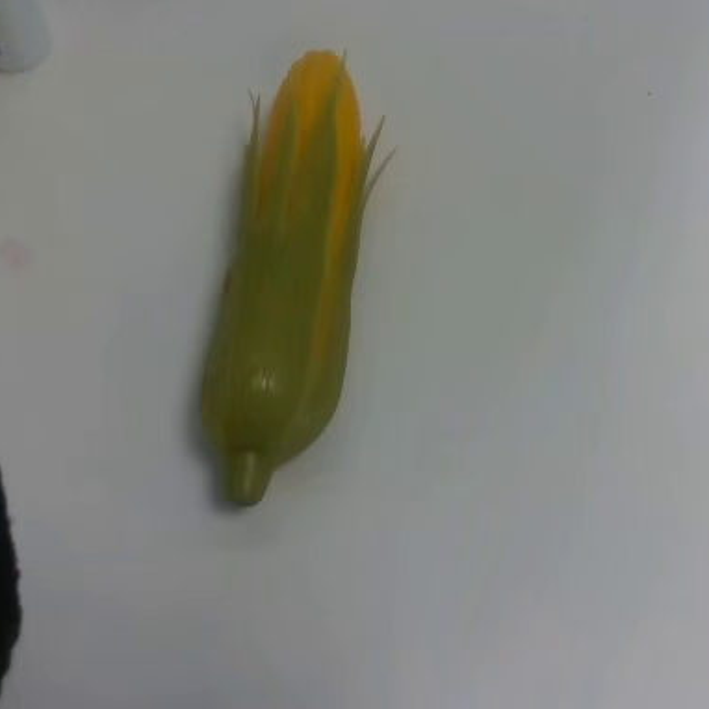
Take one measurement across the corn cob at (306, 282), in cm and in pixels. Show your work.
Physical size: about 4.6 cm
Edges: (226, 268), (352, 291)
Size in pixels = sqrt((352 - 226)^2 + (291 - 268)^2) = 128 px
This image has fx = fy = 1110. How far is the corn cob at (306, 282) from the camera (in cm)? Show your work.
Distance from the camera = focal length * physical size / size in pixels = 1110 * 4.6 / 128 = 39.9 cm
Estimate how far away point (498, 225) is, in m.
0.46
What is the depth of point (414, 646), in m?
0.35
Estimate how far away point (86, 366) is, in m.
0.41
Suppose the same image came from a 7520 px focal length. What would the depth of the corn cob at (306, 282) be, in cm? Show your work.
Distance from the camera = focal length * physical size / size in pixels = 7520 * 4.6 / 128 = 270.2 cm
